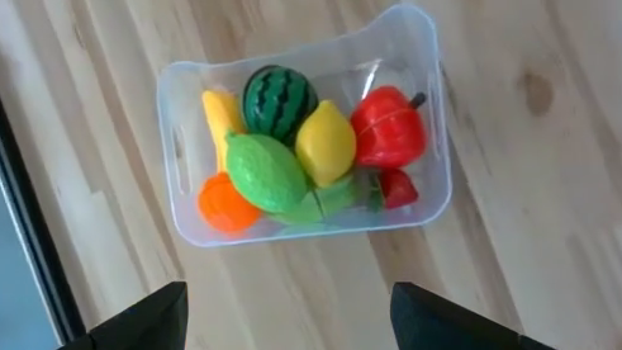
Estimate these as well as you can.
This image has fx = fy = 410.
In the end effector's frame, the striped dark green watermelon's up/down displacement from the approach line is 4.4 cm up.
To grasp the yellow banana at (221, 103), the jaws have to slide left.
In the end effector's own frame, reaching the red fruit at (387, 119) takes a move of 7.7 cm to the right, 3.1 cm up and 19.9 cm forward.
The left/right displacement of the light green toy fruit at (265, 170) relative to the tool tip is 0.8 cm to the left.
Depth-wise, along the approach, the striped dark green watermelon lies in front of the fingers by 22.5 cm.
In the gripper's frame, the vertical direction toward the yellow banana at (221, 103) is up.
